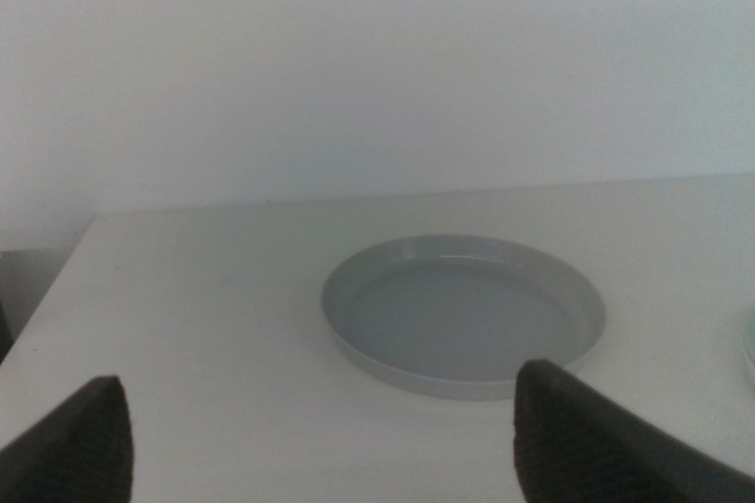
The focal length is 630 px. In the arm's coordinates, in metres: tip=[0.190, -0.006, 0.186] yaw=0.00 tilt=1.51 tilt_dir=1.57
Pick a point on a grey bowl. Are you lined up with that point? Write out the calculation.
Grey bowl: at (452, 306)
Going straight down, the gripper lands: below the picture
Offset right in the picture ≈ 0.094 m
Offset up in the picture ≈ 0.297 m
Picture right, in the arm's axes = (cos(yaw), sin(yaw)) = (cos(0.00), sin(0.00)) = (1.000, 0.000)
Picture up, in the arm's axes = (-sin(yaw), cos(yaw)) = (0.000, 1.000)
Move = offset right × picture right + offset up × picture up = 0.094 × (1.000, 0.000) + 0.297 × (0.000, 1.000) = (0.094, 0.297) m
Goal = tip + move = (0.190, -0.006) + (0.094, 0.297) = (0.284, 0.291) m
Length of the move = √(0.094² + 0.297²) = 0.312 m
Lined up (within 0.02 m)? 0.312 ≥ 0.02, so no
